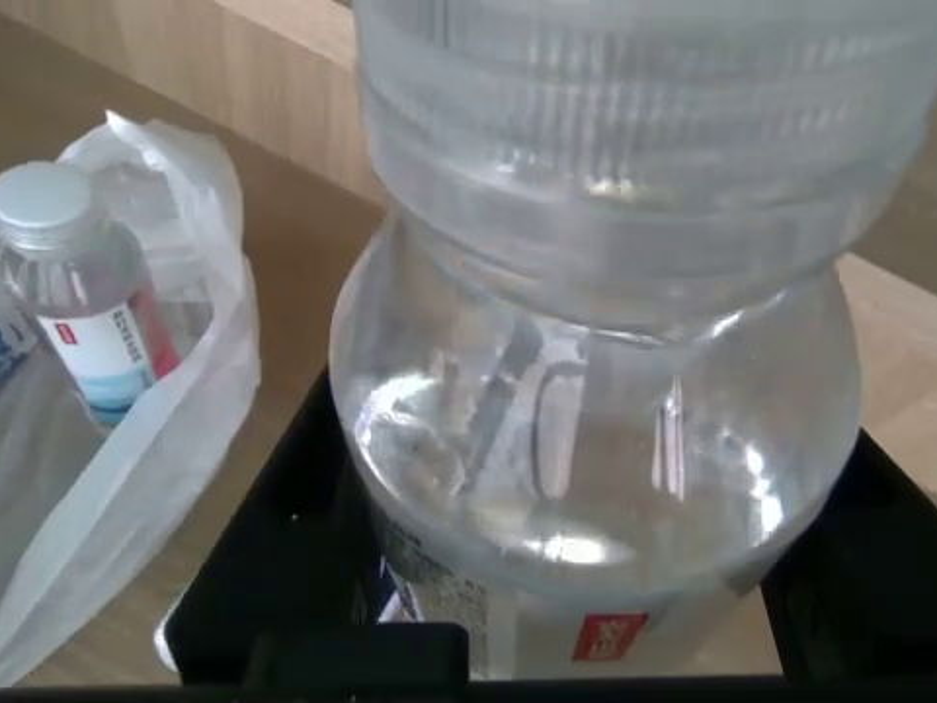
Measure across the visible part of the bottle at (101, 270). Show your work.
Real span: about 5.5 cm
Opposite edges: (33, 315), (139, 246)
Span in pixels = sqrt((139 - 33)^2 + (315 - 246)^2) = 126 px
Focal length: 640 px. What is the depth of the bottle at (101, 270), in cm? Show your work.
Depth = focal length * real span / span in pixels = 640 * 5.5 / 126 = 27.9 cm
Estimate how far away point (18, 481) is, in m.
0.372
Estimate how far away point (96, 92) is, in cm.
53.1
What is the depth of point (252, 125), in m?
0.490
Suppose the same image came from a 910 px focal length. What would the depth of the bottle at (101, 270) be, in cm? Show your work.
Depth = focal length * real span / span in pixels = 910 * 5.5 / 126 = 39.7 cm
